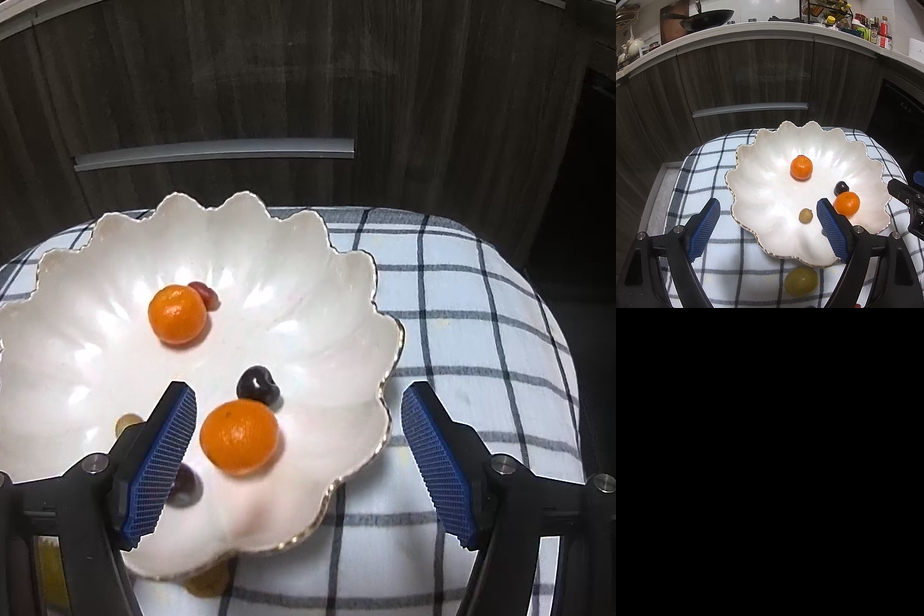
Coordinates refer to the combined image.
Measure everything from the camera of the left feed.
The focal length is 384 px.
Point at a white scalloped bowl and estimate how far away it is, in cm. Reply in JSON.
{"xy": [93, 352], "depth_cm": 27.8}
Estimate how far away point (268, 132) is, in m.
0.645
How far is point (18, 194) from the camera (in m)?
0.751
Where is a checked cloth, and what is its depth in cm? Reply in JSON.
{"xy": [466, 327], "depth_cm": 28.6}
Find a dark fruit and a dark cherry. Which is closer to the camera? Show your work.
Dark fruit: at (184, 485), depth ≈ 19.0 cm
Dark cherry: at (259, 383), depth ≈ 23.6 cm
Comparison: 19.0 < 23.6
Closer: dark fruit
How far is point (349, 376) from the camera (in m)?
0.232
